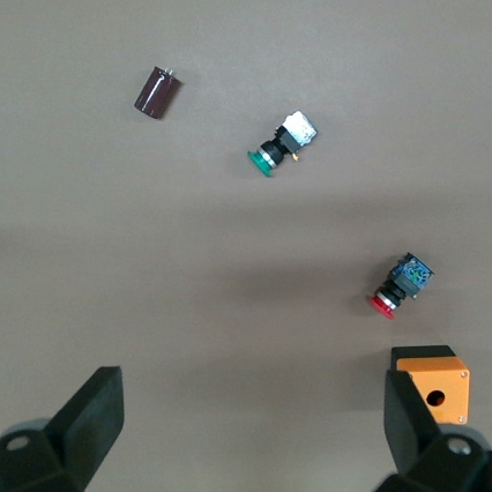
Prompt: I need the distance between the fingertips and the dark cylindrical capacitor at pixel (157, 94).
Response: 40.5 centimeters

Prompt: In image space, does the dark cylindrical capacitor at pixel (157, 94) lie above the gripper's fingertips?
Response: yes

